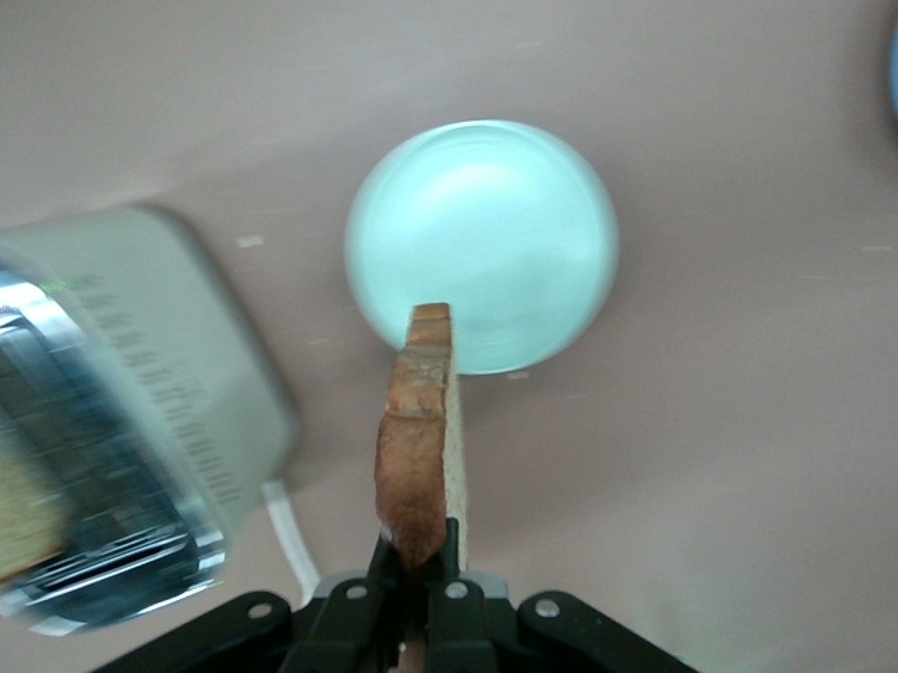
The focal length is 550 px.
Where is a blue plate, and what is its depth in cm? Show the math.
Pixel: (484, 218)
Edges: (357, 198), (607, 290)
Span in pixels = √((607 - 357)² + (290 - 198)²) = 266 px
True span ≈ 21.6 cm
Distance from the camera = focal length × true span / span in pixels = 550 × 21.6 / 266 = 44.7 cm
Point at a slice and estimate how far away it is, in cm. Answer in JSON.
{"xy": [418, 466], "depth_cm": 13.1}
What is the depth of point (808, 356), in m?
0.470
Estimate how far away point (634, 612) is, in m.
0.576
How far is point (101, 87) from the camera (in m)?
0.410
